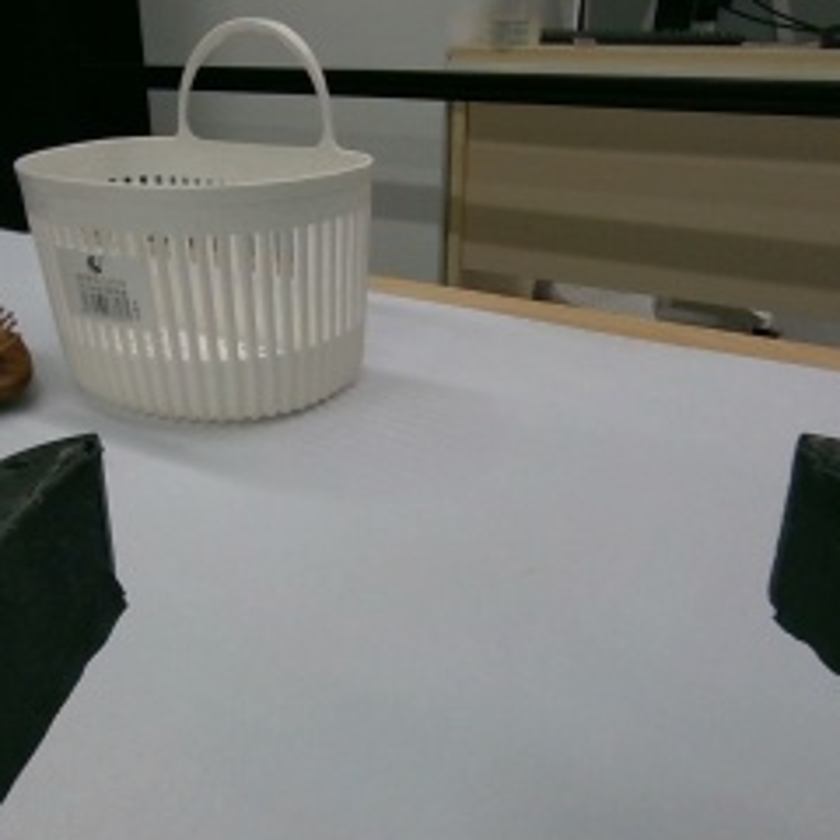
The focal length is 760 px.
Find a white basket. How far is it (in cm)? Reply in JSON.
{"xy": [201, 236], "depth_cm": 28.5}
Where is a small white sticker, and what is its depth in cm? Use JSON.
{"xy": [110, 288], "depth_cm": 30.1}
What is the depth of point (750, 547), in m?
0.247
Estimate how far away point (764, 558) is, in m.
0.242
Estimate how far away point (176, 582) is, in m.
0.232
